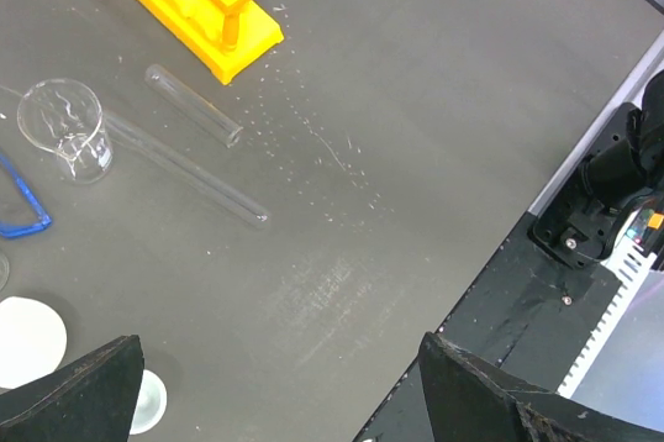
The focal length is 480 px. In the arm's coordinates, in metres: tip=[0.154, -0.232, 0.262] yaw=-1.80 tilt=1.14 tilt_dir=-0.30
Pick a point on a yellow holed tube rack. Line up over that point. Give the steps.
Yellow holed tube rack: at (235, 43)
Going straight down, the gripper lands at: (236, 389)
Gap right in the image ≈ -0.011 m
Gap up in the image ≈ 0.297 m
Image right, in the arm's axes = (cos(yaw), sin(yaw)) = (cos(-1.80), sin(-1.80)) = (-0.227, -0.974)
Image up, in the arm's axes = (-sin(yaw), cos(yaw)) = (0.974, -0.227)
Move = gap right × image right + gap up × image up = -0.011 × (-0.227, -0.974) + 0.297 × (0.974, -0.227) = (0.292, -0.057) m
New position = tip + move = (0.154, -0.232) + (0.292, -0.057) = (0.446, -0.289) m
Distance to move = √(0.292² + (-0.057)²) = 0.298 m
Lined up to begin with (within 0.02 m)? 0.298 ≥ 0.02, so no
